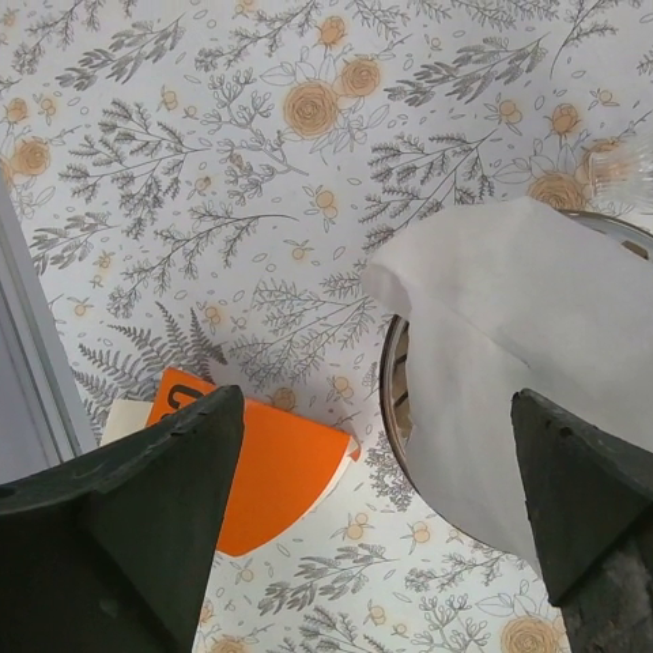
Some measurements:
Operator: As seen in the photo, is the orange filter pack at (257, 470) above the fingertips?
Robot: no
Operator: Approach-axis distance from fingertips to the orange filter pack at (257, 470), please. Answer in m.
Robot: 0.064 meters
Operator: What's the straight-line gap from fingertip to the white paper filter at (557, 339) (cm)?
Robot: 5.2 centimeters
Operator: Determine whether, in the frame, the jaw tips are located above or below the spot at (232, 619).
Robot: above
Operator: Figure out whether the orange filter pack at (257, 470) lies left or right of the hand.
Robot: left
